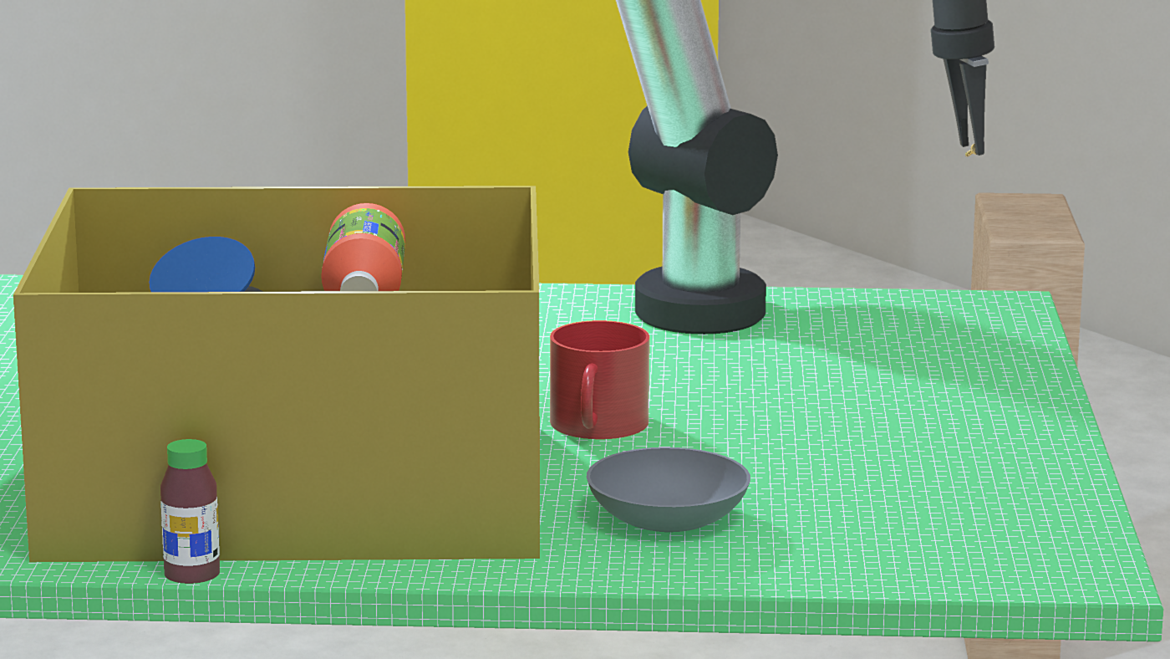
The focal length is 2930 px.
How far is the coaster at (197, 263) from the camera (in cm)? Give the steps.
Physical size ~ 8.6 cm
Edges: (155, 264), (254, 263)
Apparent size = sqrt((254 - 155)**2 + (264 - 263)**2) = 99 px
Distance = focal length * physical size / apparent size = 2930 * 8.6 / 99 = 254.5 cm
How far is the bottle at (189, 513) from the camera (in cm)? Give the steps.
Physical size ~ 11.2 cm
Edges: (186, 439), (192, 583)
Apparent size = sqrt((192 - 186)**2 + (583 - 439)**2) = 144 px
Distance = focal length * physical size / apparent size = 2930 * 11.2 / 144 = 227.9 cm
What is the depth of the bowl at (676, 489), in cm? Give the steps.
Physical size ~ 13.2 cm
Edges: (591, 489), (746, 489)
Apparent size = 746 - 591 = 155 px
Distance = focal length * physical size / apparent size = 2930 * 13.2 / 155 = 249.5 cm
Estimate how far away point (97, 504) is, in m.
2.28
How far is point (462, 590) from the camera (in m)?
2.24
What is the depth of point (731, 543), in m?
2.33
